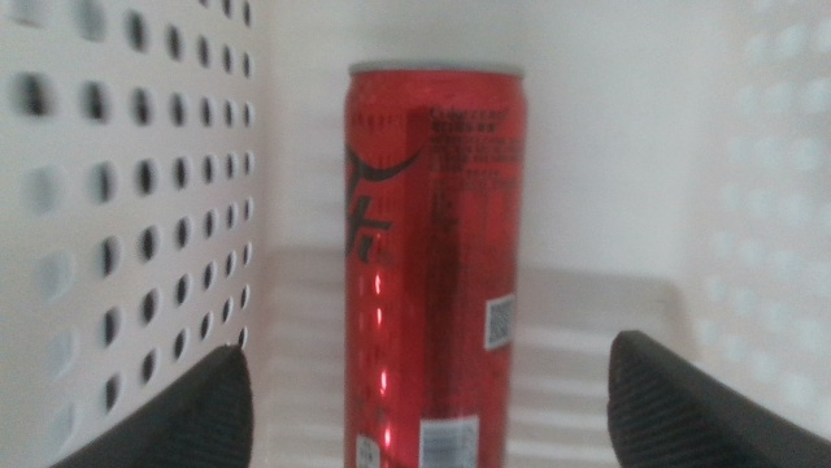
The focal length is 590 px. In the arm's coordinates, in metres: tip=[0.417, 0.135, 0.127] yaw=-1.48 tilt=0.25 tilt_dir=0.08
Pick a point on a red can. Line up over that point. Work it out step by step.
Red can: pixel (435, 260)
Spot straight below the gripper: (430, 319)
Error right in the picture ≈ 0.003 m
Error up in the picture ≈ 0.018 m
Picture right, in the arm's axes = (cos(yaw), sin(yaw)) = (cos(-1.48), sin(-1.48)) = (0.091, -0.996)
Picture up, in the arm's axes = (-sin(yaw), cos(yaw)) = (0.996, 0.091)
Move = error right · picture right + error up · picture up = 0.003 · (0.091, -0.996) + 0.018 · (0.996, 0.091) = (0.018, -0.001) m
New position = tip + move = (0.417, 0.135) + (0.018, -0.001) = (0.435, 0.134) m
Length of the move = √(0.018² + (-0.001)²) = 0.018 m
Lined up to begin with (within 0.02 m)? 0.018 < 0.02, so yes
